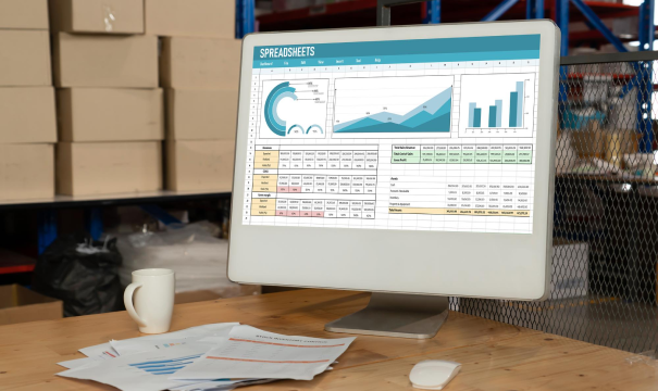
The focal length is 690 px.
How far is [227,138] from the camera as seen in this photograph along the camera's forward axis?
275cm

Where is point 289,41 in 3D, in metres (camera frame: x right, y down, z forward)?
(-0.06, -0.24, 1.06)

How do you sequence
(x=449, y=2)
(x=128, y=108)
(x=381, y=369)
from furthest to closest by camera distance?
(x=449, y=2)
(x=128, y=108)
(x=381, y=369)

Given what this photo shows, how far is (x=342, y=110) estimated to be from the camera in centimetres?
103

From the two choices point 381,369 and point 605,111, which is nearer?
point 381,369

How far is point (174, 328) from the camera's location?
1.04 metres

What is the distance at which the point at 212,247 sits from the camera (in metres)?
2.55

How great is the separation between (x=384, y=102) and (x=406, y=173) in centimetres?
11

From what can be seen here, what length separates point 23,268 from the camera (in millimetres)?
2496

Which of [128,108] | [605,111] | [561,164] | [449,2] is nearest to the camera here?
[561,164]

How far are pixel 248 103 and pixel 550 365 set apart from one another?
575 mm

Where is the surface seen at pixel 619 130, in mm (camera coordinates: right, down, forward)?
(681, -152, 1618)

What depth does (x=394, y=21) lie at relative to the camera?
4.26 metres

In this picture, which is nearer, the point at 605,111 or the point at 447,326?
the point at 447,326

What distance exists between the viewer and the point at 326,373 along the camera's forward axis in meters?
0.83

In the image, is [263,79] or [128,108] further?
[128,108]

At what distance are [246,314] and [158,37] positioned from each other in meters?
1.81

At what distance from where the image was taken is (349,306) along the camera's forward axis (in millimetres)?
1171

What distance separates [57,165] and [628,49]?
3.43 metres

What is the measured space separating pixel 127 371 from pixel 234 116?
79.4 inches

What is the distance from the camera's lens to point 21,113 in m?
2.35

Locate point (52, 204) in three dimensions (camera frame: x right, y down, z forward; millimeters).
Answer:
(-954, 32, 2381)

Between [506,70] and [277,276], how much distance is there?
0.45 meters
